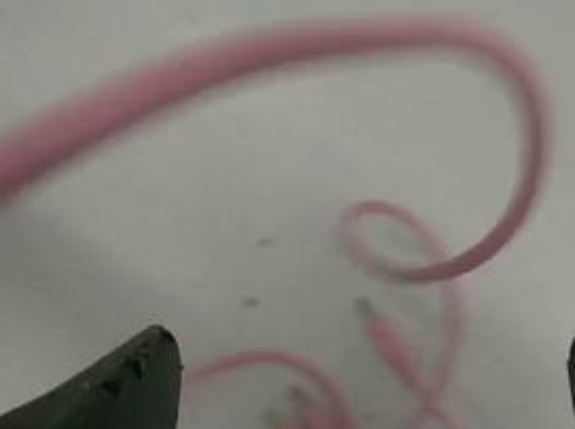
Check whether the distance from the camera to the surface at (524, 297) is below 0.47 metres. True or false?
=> True.
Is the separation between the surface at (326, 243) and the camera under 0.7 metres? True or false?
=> True.
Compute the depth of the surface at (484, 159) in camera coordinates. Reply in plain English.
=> 0.36 metres or so.
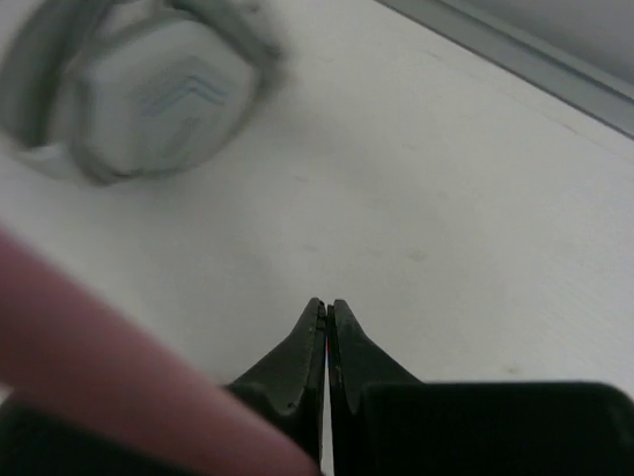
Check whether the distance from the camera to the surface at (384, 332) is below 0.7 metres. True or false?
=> True.
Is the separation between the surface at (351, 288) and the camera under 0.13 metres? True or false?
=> False.
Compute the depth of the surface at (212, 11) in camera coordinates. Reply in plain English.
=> 0.28 metres or so.
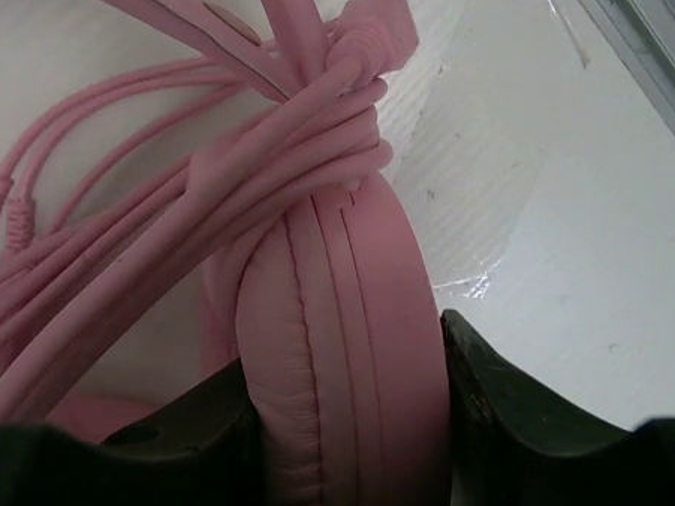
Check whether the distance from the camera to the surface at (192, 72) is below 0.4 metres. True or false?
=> True.
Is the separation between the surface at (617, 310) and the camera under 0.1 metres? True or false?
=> False.
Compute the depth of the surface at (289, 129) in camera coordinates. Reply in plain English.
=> 0.10 metres or so.
